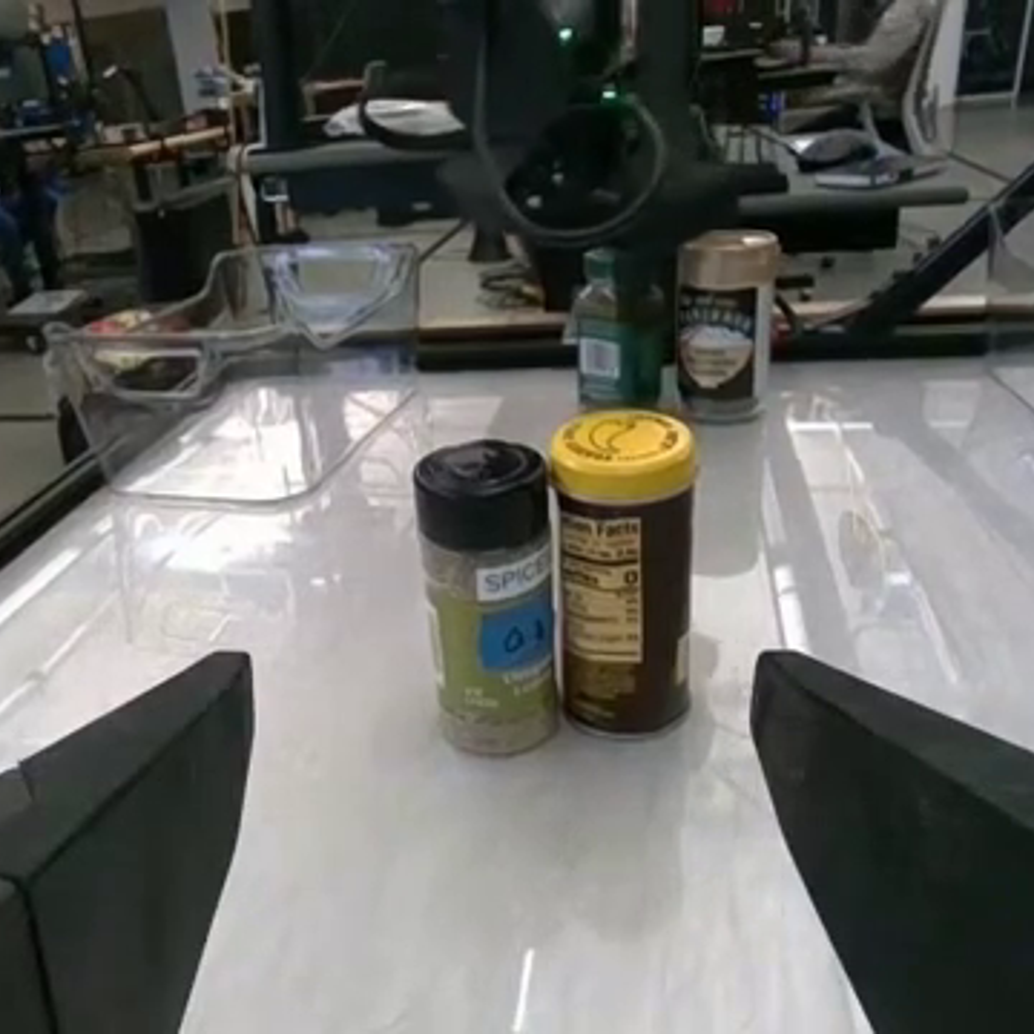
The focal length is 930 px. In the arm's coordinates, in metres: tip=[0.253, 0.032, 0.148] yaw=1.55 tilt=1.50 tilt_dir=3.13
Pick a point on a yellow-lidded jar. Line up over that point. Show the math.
Yellow-lidded jar: at (618, 570)
Where the gripper would land: below the image
Error right in the image: about 0.046 m
Error up in the image: about 0.183 m
Image right, in the arm's axes = (cos(yaw), sin(yaw)) = (cos(1.55), sin(1.55)) = (0.021, 1.000)
Image up, in the arm's axes = (-sin(yaw), cos(yaw)) = (-1.000, 0.021)
Move = error right * image right + error up * image up = 0.046 * (0.021, 1.000) + 0.183 * (-1.000, 0.021) = (-0.182, 0.050) m
Goal = tip + move = (0.253, 0.032) + (-0.182, 0.050) = (0.071, 0.082) m
Length of the move = sqrt((-0.182)^2 + 0.050^2) = 0.189 m
Lined up to begin with (within 0.02 m)? 0.189 >= 0.02, so no
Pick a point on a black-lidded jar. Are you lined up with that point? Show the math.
Black-lidded jar: at (489, 598)
Where the gripper would land: below the image
Error right in the image: about 0.003 m
Error up in the image: about 0.178 m
Image right, in the arm's axes = (cos(yaw), sin(yaw)) = (cos(1.55), sin(1.55)) = (0.021, 1.000)
Image up, in the arm's axes = (-sin(yaw), cos(yaw)) = (-1.000, 0.021)
Move = error right * image right + error up * image up = 0.003 * (0.021, 1.000) + 0.178 * (-1.000, 0.021) = (-0.178, 0.007) m
Goal = tip + move = (0.253, 0.032) + (-0.178, 0.007) = (0.075, 0.039) m
Length of the move = sqrt((-0.178)^2 + 0.007^2) = 0.178 m
Lined up (within 0.02 m)? 0.178 >= 0.02, so no
